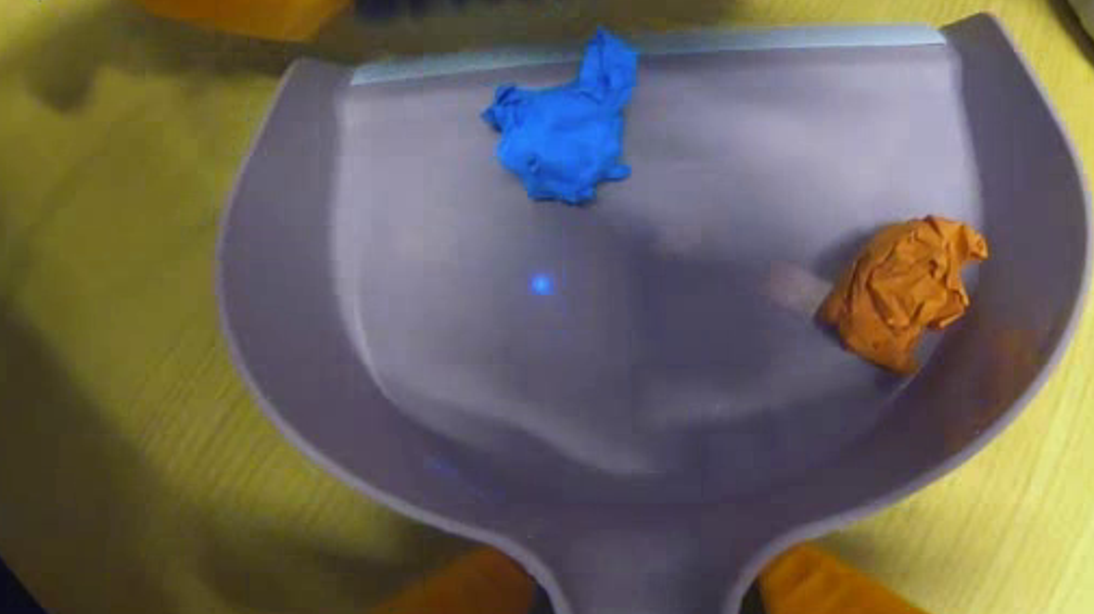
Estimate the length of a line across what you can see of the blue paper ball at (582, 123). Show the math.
Real span ~ 3.9 cm
Edge pixels: (503, 166), (629, 99)
Apparent span = sqrt((629 - 503)**2 + (166 - 99)**2) = 143 px
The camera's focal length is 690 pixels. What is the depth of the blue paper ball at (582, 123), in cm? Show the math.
Distance = focal length * real span / apparent span = 690 * 3.9 / 143 = 18.8 cm
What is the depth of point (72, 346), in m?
0.167
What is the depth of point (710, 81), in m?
0.185
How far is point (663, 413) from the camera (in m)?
0.152
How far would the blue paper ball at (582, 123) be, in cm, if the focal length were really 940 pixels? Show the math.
Distance = focal length * real span / apparent span = 940 * 3.9 / 143 = 25.6 cm
